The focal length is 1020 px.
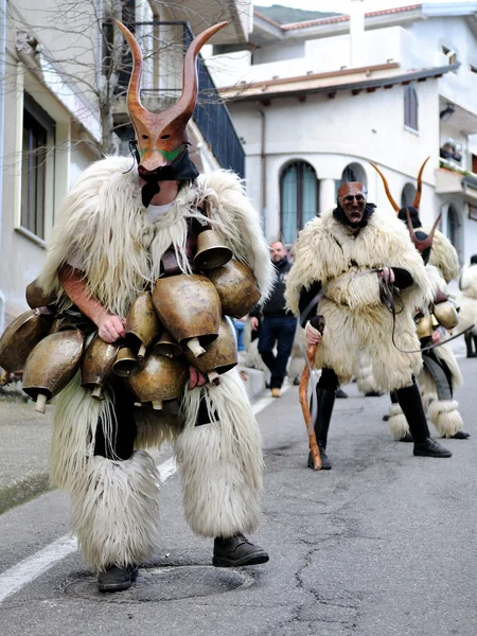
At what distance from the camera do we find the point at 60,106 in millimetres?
14492

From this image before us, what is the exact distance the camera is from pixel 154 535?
4164mm

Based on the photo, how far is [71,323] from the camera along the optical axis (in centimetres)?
415

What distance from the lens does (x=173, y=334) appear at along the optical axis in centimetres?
392

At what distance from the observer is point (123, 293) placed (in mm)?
4133

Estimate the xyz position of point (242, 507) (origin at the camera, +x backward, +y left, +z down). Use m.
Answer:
(-4.12, -0.01, 0.76)

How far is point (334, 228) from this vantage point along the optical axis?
716cm

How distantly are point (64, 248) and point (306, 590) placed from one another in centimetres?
167

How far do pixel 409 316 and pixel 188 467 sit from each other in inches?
139

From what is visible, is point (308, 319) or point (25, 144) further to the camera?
point (25, 144)

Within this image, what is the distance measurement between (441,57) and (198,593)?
4072 cm

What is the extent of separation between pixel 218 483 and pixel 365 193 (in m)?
3.46

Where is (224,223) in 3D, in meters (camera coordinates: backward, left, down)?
(-4.23, 0.06, -0.39)

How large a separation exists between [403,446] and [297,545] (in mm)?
3542

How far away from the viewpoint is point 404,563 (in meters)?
4.41

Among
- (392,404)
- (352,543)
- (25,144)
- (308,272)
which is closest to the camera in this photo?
(352,543)

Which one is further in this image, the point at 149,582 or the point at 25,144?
the point at 25,144

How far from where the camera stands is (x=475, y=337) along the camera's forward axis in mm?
20578

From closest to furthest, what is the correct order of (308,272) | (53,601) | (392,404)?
(53,601)
(308,272)
(392,404)

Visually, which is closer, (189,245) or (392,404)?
(189,245)

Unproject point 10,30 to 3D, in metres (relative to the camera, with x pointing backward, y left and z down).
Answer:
(-12.45, 2.78, -3.51)

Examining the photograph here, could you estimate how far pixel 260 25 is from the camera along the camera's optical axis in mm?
42344

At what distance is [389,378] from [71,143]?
9188 mm
